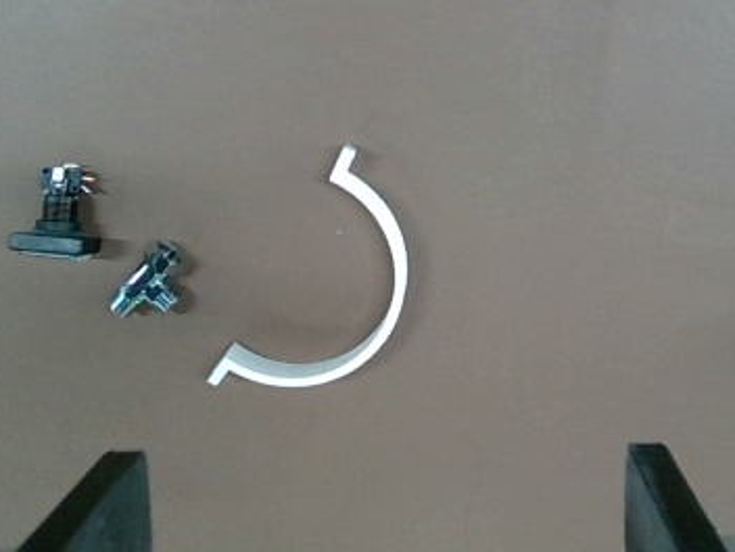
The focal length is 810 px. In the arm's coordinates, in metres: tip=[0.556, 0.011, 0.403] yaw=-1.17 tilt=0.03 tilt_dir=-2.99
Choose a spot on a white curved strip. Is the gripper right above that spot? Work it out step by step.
White curved strip: pixel (239, 360)
Spot straight below the gripper: (433, 178)
Error right in the picture ≈ -0.141 m
Error up in the picture ≈ -0.128 m
Picture right, in the arm's axes = (cos(yaw), sin(yaw)) = (cos(-1.17), sin(-1.17)) = (0.390, -0.921)
Picture up, in the arm's axes = (-sin(yaw), cos(yaw)) = (0.921, 0.390)
Move = error right × picture right + error up × picture up = -0.141 × (0.390, -0.921) + (-0.128) × (0.921, 0.390) = (-0.173, 0.080) m
Goal = tip + move = (0.556, 0.011) + (-0.173, 0.080) = (0.383, 0.091) m
Distance to move = √((-0.173)² + 0.080²) = 0.191 m
Lined up (within 0.02 m)? 0.191 ≥ 0.02, so no
